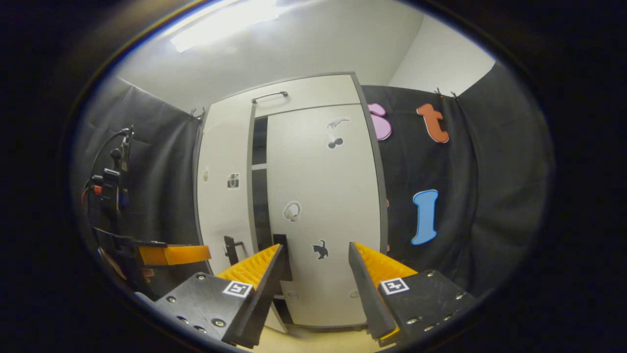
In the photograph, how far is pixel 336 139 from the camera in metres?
0.349

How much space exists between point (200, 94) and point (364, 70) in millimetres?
1913

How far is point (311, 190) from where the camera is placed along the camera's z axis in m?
0.339

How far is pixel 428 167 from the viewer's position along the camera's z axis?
60.1 centimetres

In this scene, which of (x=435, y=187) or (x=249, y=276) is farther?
(x=435, y=187)

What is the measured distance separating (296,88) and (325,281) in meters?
0.592

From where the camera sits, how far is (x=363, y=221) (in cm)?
31.4

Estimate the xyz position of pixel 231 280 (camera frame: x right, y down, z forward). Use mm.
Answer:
(-56, 77, 75)

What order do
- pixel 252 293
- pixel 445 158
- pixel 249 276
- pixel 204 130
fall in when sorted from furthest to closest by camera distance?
1. pixel 445 158
2. pixel 204 130
3. pixel 249 276
4. pixel 252 293

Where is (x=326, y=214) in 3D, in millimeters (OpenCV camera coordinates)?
(25, 85, 326)

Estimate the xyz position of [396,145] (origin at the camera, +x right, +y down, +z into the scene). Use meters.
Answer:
(0.378, -0.180, 0.644)

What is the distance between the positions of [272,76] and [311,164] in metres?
1.646

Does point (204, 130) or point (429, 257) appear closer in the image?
point (204, 130)

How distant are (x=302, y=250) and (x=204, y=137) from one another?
468 millimetres

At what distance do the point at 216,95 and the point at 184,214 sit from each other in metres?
1.551

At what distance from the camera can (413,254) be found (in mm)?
610

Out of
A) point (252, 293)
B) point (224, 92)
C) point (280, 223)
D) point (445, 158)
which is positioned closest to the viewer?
point (252, 293)

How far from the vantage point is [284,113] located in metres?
0.385

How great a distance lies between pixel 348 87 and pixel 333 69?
1440 mm

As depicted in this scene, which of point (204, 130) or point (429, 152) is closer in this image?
point (204, 130)

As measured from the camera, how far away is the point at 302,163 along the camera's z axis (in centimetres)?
35.2

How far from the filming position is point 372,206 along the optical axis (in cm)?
31.6

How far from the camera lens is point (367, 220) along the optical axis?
1.027 ft
